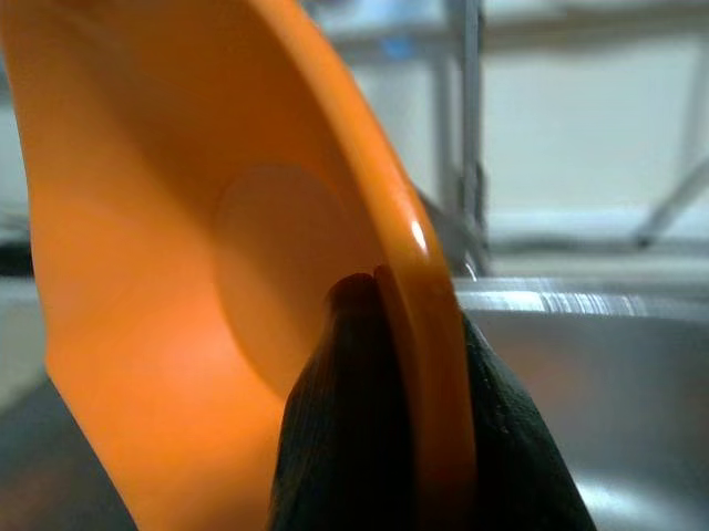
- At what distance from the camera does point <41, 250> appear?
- 17.1 centimetres
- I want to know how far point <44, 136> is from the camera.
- 15.5 centimetres
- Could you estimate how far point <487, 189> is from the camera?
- 41.3 centimetres
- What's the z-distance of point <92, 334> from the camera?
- 18.0 centimetres
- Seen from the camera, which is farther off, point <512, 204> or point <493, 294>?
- point <512, 204>
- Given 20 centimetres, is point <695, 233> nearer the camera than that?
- no
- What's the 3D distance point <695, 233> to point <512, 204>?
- 15.7 centimetres
